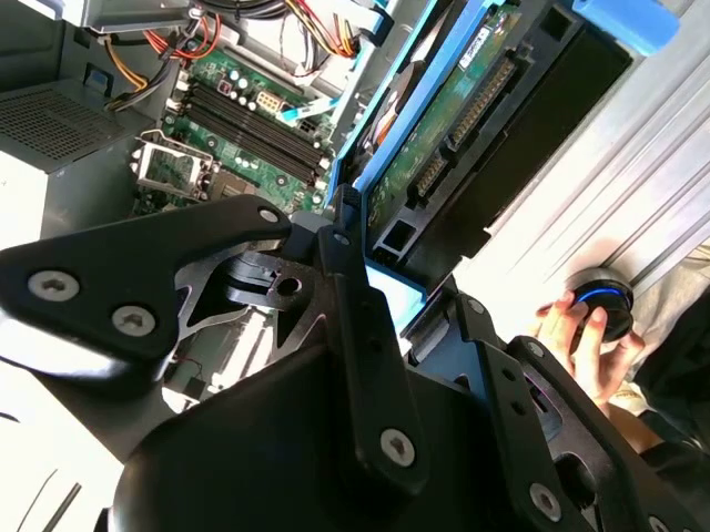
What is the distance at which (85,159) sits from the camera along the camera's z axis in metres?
0.336

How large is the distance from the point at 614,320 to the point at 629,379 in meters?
0.454

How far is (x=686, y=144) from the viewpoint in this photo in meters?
0.388

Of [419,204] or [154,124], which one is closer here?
[419,204]

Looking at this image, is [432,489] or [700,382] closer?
[432,489]

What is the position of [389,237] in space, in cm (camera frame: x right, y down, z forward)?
(1.1, -0.8, 13.3)

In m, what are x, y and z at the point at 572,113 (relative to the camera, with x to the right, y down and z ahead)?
(0.050, -0.034, 0.100)

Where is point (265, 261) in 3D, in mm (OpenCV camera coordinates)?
(-23, -1, 113)

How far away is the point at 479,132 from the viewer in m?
0.109

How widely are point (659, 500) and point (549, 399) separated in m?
0.028

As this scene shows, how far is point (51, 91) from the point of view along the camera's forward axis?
1.240ft

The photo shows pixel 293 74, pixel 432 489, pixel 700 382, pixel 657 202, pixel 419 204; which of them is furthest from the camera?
pixel 700 382

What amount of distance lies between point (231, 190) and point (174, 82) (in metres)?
0.109

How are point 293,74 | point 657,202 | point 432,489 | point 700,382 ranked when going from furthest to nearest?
point 700,382
point 657,202
point 293,74
point 432,489

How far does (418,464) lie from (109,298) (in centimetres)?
5.4

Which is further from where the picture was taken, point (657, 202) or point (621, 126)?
point (657, 202)

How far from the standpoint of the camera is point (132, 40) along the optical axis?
38.9cm

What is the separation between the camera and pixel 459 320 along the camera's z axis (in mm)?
121

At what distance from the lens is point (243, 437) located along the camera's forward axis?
0.201 ft

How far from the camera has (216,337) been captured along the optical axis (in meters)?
0.465

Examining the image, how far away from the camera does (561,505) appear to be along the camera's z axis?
0.069m

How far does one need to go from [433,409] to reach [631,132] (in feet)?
1.348
